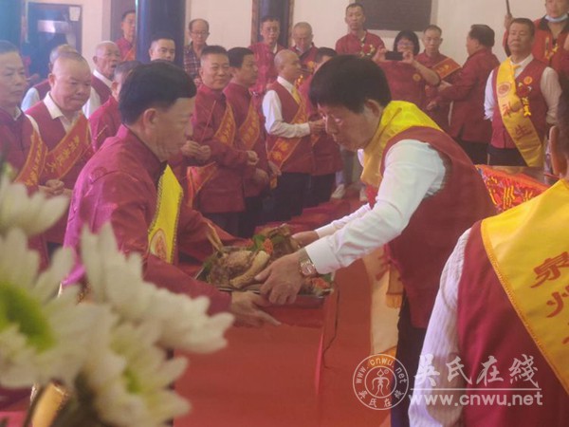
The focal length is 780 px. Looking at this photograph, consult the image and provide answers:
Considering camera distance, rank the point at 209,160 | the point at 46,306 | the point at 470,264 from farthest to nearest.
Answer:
the point at 209,160
the point at 470,264
the point at 46,306

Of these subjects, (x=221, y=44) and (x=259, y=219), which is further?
(x=221, y=44)

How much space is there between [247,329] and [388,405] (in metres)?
0.43

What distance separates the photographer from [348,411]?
2318 mm

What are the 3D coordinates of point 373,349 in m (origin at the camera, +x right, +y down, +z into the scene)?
(0.27, 0.41, 2.35)

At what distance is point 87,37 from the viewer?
26.3 ft

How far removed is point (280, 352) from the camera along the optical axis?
220cm

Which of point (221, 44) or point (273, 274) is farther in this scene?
point (221, 44)

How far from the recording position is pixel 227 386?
2.25m

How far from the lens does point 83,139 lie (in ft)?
10.4

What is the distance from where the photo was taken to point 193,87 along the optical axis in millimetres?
1753

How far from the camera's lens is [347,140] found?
1.97 meters

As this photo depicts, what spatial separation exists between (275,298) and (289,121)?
12.3ft

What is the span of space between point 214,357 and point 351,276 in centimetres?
116

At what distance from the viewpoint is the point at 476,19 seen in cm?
790

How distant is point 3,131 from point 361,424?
1590 mm

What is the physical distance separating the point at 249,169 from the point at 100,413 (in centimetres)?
391

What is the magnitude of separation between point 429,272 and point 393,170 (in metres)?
0.30

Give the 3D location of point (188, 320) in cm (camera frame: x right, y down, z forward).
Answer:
(-6, 6, 47)

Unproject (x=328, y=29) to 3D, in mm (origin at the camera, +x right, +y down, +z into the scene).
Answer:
(461, -1917, 8172)

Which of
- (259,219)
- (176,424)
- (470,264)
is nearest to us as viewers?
(470,264)

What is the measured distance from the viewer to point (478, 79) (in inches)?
259
